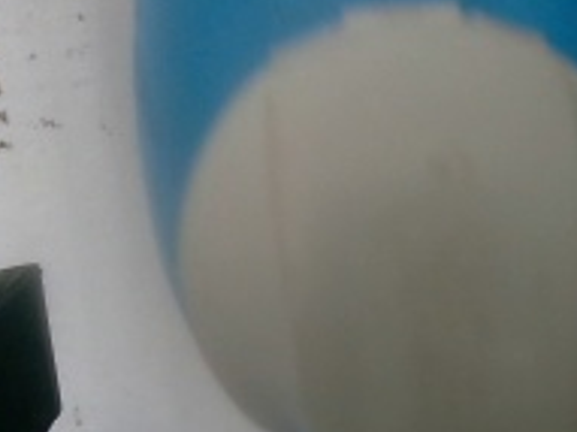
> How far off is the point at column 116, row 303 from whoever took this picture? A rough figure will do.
0.30m
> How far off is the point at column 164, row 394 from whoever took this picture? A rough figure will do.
0.31m
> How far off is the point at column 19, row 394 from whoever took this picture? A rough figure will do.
0.08m
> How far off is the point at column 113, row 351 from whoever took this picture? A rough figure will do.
0.31m
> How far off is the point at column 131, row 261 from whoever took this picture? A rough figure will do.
0.29m
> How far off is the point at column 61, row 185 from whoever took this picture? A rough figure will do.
0.29m
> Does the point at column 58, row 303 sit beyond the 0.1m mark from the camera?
Yes
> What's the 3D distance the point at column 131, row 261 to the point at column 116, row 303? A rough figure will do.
0.02m
